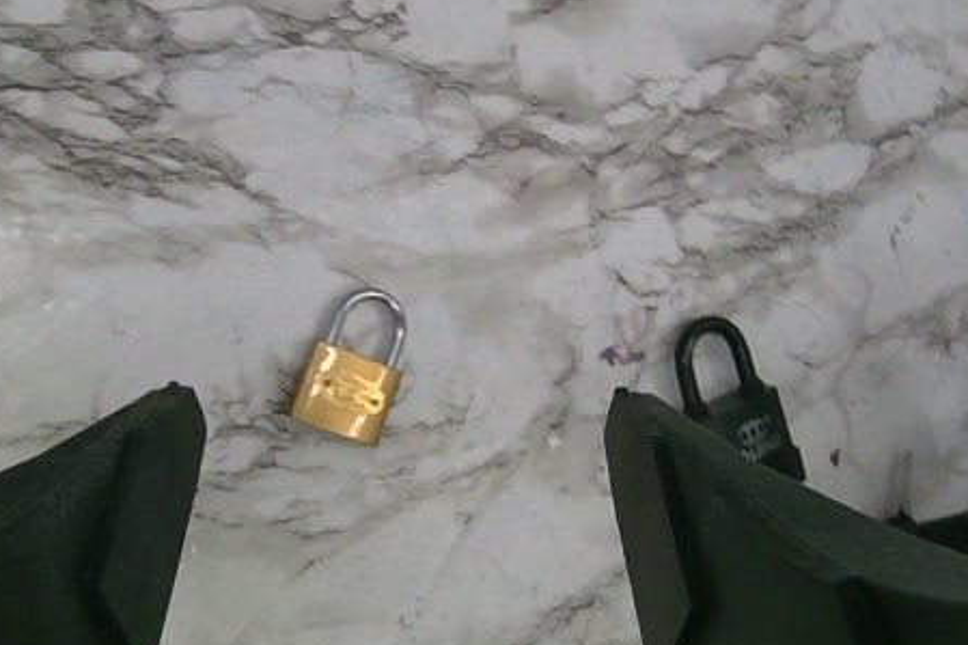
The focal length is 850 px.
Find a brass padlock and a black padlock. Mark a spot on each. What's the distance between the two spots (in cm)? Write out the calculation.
Brass padlock: at (343, 395), depth: about 31.8 cm
Black padlock: at (747, 417), depth: about 38.0 cm
Offset across the image: about 17.5 cm
Depth offset = 38.0 - 31.8 = 6.2 cm
Total distance = sqrt(offset across the image^2 + depth offset^2) = sqrt(17.5^2 + 6.2^2) = 18.6 cm
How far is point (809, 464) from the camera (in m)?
0.430
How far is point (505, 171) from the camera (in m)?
0.360
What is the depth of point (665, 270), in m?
0.394
